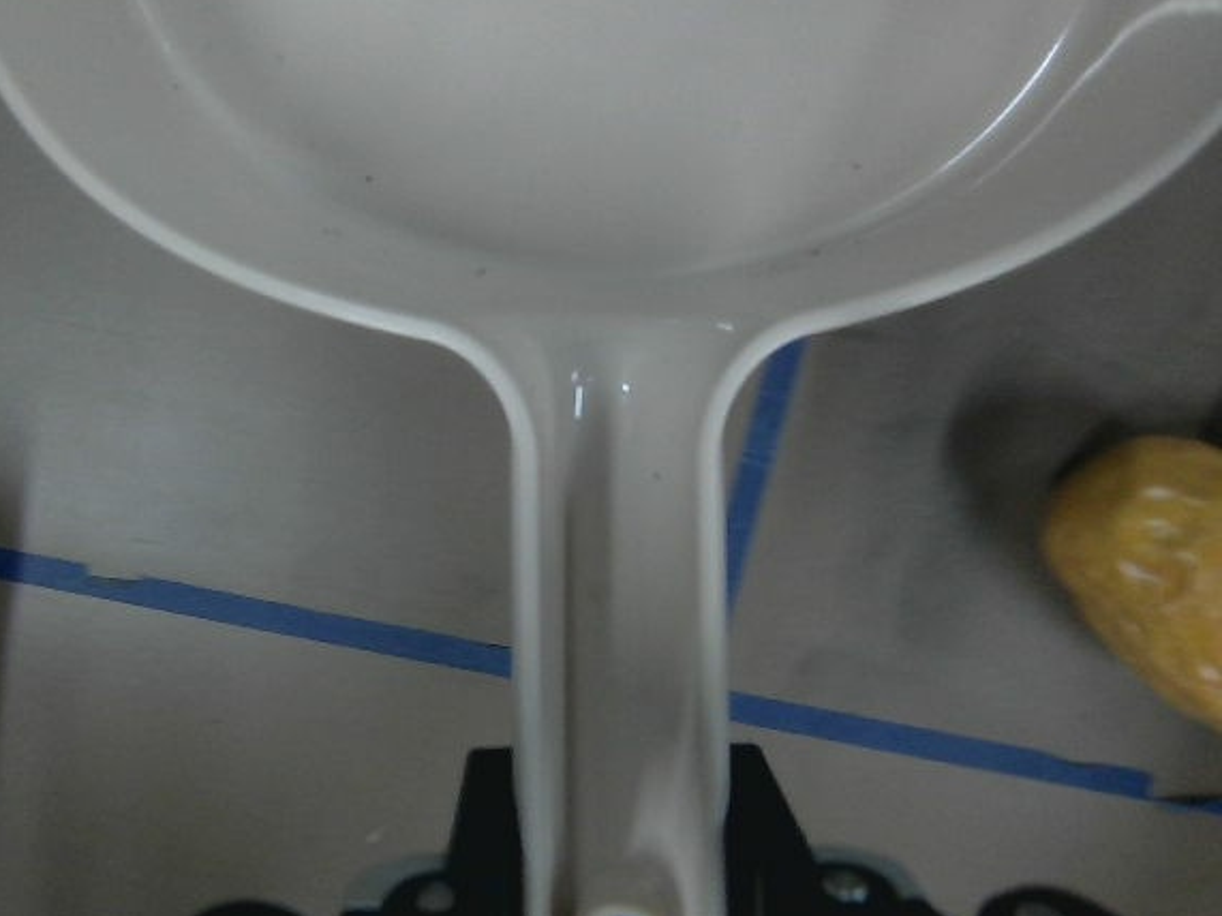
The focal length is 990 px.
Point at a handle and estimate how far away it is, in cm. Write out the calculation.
Pixel: (619, 626)
Edge pixels: (516, 644), (724, 644)
Span in the image = 724 − 516 = 208 px
Actual span ≈ 2.8 cm
Distance = focal length × actual span ÷ span in the image = 990 × 2.8 ÷ 208 = 13.3 cm
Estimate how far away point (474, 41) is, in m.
0.191
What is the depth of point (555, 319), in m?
0.144
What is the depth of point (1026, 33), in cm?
18.2
